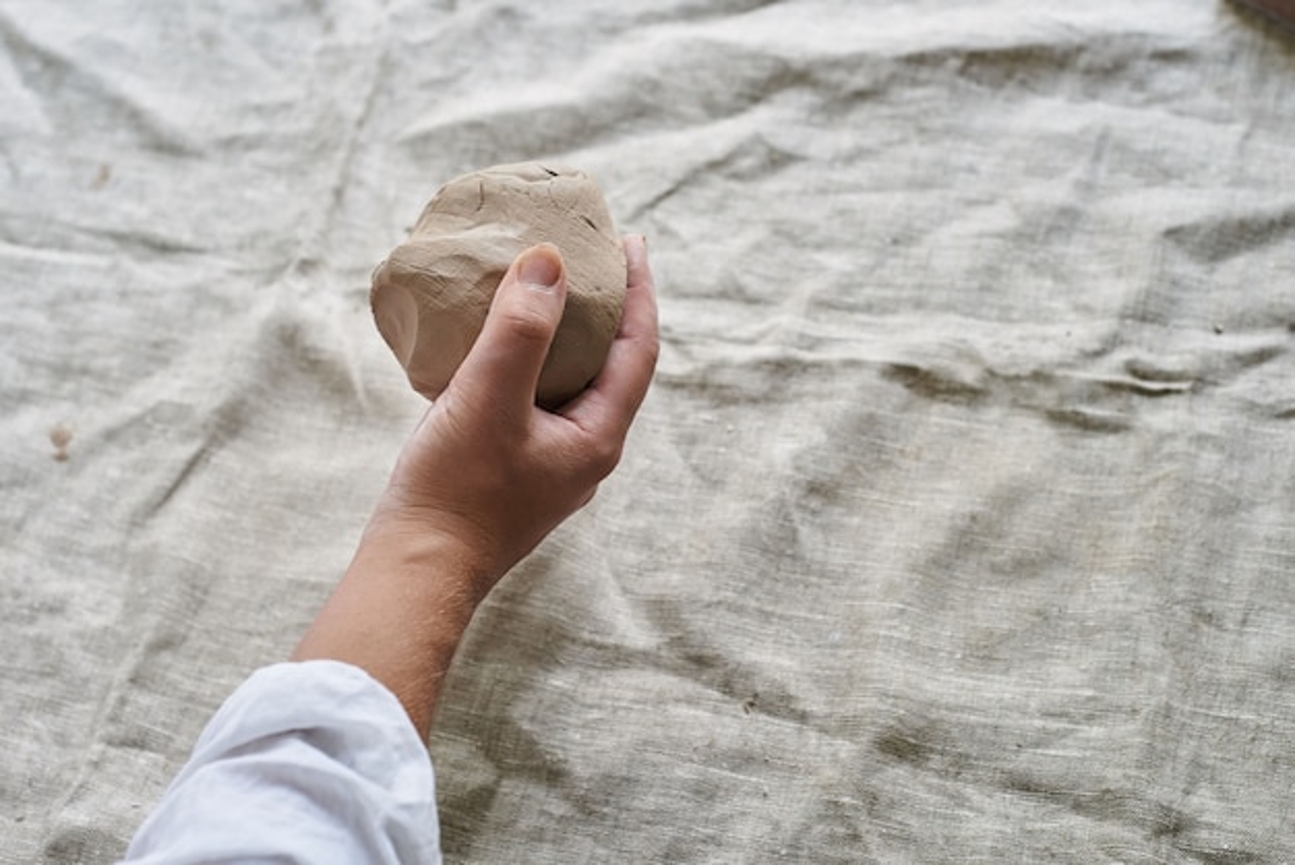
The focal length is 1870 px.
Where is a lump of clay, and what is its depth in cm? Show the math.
Position in the image: (480, 257)
Opposite edges: (375, 317), (615, 234)
Apparent span = sqrt((615 - 375)^2 + (317 - 234)^2) = 254 px
True span: about 10.0 cm
Depth = focal length * true span / apparent span = 1870 * 10.0 / 254 = 73.6 cm
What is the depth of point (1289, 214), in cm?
87.2
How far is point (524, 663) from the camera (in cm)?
78.6
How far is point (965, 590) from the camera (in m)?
0.793
